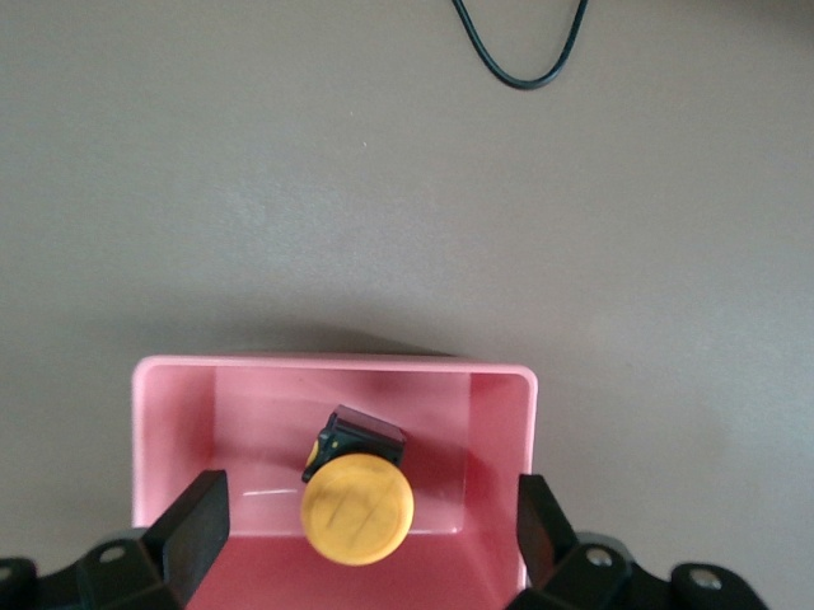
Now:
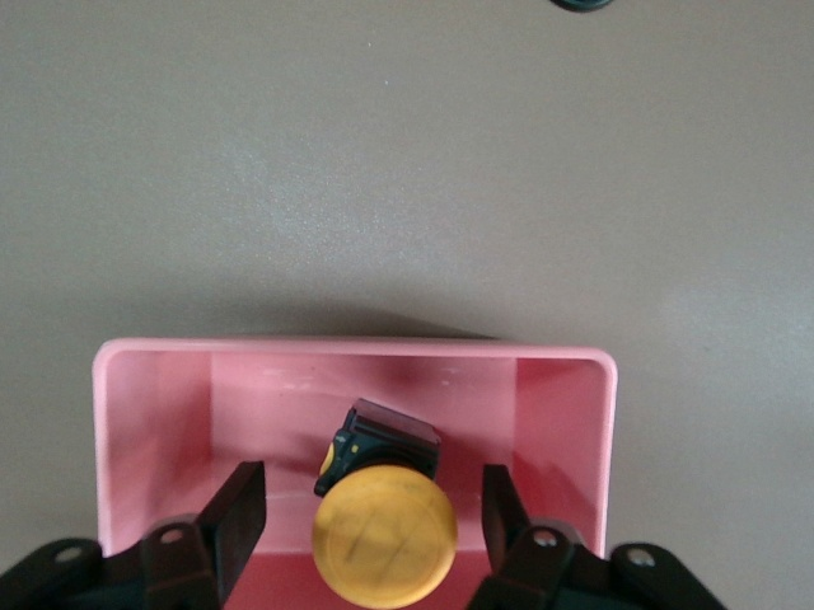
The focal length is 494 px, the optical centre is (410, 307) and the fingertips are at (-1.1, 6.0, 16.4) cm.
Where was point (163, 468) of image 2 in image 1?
[179, 460]
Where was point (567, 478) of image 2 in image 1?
[504, 469]
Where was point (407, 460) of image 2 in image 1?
[377, 453]
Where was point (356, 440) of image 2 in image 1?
[336, 437]
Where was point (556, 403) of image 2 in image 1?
[498, 409]
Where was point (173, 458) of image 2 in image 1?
[186, 452]
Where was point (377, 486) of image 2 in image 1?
[352, 469]
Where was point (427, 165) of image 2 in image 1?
[398, 212]
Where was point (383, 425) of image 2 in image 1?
[359, 426]
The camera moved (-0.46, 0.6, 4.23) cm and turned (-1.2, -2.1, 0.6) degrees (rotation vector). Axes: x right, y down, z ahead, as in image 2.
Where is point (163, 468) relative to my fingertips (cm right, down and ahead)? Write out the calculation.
Match in image 1: (179, 460)
Lens distortion: small
Corrected for the turn = (179, 460) rotated by (1.2, 2.1, -0.6) degrees = (204, 449)
Parallax in x = 204 - 163 = 41 px
Pixels from centre = 204 - 410 = -206 px
Depth = (focal length * move right - pixels from centre * move ahead) / parallax = (494 * (-0.46) - (-206) * 4.23) / 41 = (-227.24 - (-871.38)) / 41 = 644.14 / 41 = 15.7 cm
Right of the camera = (x - centre x) * depth / focal length = (163 - 410) * 15.7 / 494 = -7.8 cm
Down from the camera = (y - centre y) * depth / focal length = (468 - 307) * 15.7 / 494 = 5.1 cm
Offset = (right, down, depth) - fingertips = (-7.8, 5.1, 15.7) - (-1.1, 6.0, 16.4) = (-6.7, -0.9, -0.7) cm
Would closing now pinch that exact spot? no
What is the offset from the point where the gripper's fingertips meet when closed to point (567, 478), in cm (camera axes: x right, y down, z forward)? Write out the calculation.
Match in image 1: (504, 469)
Lens distortion: small
Corrected for the turn = (504, 469) rotated by (1.2, 2.1, -0.6) degrees = (524, 458)
Parallax in x = 524 - 567 = -43 px
Pixels from centre = 524 - 410 = 114 px
Depth = (focal length * move right - pixels from centre * move ahead) / parallax = (494 * (-0.46) - 114 * 4.23) / (-43) = (-227.24 - 482.22) / (-43) = -709.46 / (-43) = 16.5 cm
Right of the camera = (x - centre x) * depth / focal length = (567 - 410) * 16.5 / 494 = 5.2 cm
Down from the camera = (y - centre y) * depth / focal length = (478 - 307) * 16.5 / 494 = 5.7 cm
Offset = (right, down, depth) - fingertips = (5.2, 5.7, 16.5) - (-1.1, 6.0, 16.4) = (6.3, -0.3, 0.1) cm
Would closing now pinch that exact spot? no
